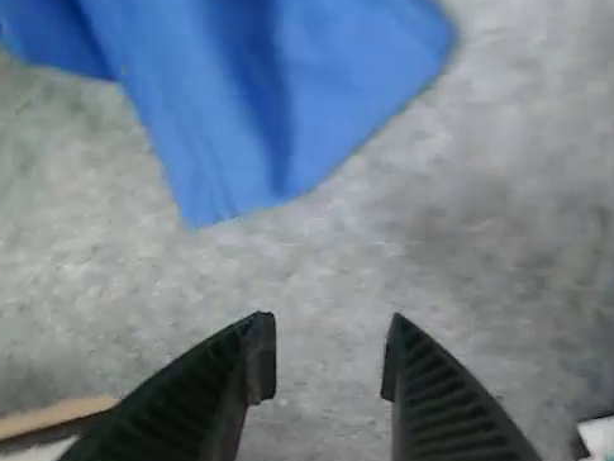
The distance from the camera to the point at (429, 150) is twenty centimetres.
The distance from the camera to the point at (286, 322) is twenty-two centimetres.
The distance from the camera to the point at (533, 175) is twenty centimetres.
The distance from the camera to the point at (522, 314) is twenty-two centimetres.
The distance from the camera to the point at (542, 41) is nineteen centimetres.
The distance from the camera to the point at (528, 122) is twenty centimetres.
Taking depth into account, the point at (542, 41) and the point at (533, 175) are five centimetres apart.
